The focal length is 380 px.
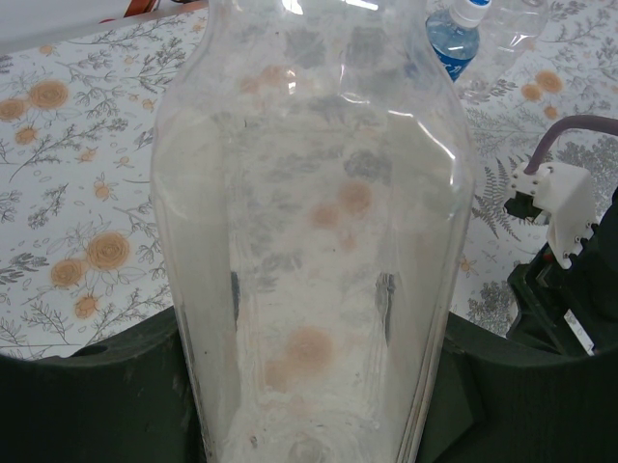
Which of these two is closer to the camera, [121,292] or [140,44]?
[121,292]

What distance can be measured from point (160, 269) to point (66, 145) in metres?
0.177

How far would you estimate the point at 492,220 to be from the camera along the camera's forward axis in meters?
0.445

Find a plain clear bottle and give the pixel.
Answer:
(309, 193)

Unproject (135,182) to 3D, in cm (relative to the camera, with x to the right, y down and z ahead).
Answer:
(-18.0, -5.3, 40.1)

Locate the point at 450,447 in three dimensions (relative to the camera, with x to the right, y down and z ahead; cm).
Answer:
(2.8, 4.1, 7.2)

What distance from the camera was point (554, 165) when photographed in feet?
0.965

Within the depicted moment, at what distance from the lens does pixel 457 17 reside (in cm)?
35.0

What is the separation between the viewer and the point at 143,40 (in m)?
0.465

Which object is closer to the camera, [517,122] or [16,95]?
[16,95]

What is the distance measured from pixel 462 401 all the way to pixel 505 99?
0.555m

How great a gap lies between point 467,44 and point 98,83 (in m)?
0.406

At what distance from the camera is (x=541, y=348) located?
0.332 meters

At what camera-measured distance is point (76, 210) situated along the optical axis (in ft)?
1.254

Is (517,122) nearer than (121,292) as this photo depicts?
No

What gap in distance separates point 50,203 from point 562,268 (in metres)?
0.467

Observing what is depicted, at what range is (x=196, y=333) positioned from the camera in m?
0.094

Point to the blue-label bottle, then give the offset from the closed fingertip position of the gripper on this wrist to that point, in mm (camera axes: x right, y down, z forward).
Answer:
(452, 43), offset (143, -203, 217)

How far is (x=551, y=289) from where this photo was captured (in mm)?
292
